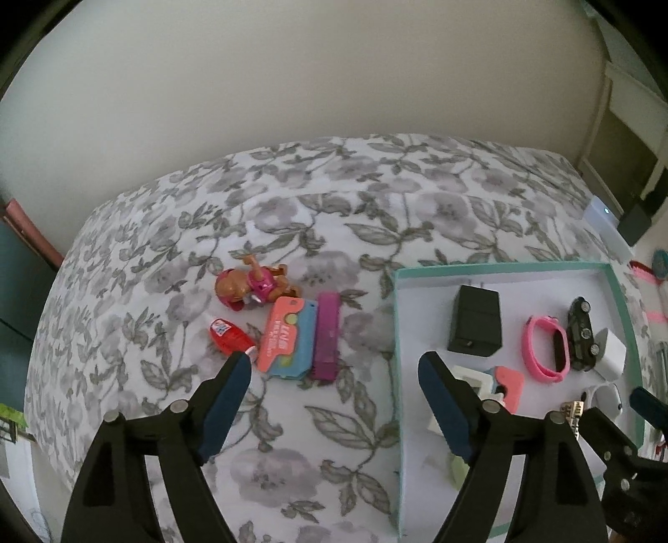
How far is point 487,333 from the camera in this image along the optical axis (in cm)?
17.0

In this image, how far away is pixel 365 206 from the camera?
28.4 cm

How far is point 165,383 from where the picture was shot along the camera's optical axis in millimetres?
218

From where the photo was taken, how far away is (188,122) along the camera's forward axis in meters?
0.38

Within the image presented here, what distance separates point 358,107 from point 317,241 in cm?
28.6

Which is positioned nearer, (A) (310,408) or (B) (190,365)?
(A) (310,408)

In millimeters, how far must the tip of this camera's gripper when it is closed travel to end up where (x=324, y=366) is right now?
77

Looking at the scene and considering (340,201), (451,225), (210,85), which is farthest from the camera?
(210,85)

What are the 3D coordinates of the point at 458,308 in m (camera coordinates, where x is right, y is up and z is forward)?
(0.100, -0.017, 0.186)

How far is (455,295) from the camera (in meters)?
0.22

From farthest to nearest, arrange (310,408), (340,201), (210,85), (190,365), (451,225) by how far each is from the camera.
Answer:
(210,85) > (340,201) > (451,225) > (190,365) > (310,408)

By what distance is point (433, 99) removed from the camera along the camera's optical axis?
0.33 meters

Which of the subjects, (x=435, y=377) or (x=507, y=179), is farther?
(x=507, y=179)

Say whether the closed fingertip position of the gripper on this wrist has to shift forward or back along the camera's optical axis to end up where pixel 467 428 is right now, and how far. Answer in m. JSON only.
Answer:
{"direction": "back", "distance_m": 0.068}

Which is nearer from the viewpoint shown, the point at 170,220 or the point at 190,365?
the point at 190,365

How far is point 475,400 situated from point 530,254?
0.817ft

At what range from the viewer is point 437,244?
9.92 inches

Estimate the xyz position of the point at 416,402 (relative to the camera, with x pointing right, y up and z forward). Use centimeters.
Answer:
(6.6, -9.1, 18.1)

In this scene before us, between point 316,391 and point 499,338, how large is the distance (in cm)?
15.5

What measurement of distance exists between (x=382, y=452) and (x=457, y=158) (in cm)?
39.0

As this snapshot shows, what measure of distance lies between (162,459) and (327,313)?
0.18 metres

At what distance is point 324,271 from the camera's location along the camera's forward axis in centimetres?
25.7

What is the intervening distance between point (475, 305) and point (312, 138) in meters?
0.41

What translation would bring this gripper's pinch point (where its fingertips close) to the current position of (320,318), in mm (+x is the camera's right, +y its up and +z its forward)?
(-11, 7, 93)

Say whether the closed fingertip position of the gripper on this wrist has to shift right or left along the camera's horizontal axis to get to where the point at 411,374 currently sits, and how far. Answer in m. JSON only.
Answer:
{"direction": "right", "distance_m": 0.063}

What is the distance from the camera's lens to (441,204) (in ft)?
0.88

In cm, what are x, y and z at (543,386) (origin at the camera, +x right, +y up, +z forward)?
(18.8, -8.9, 15.9)
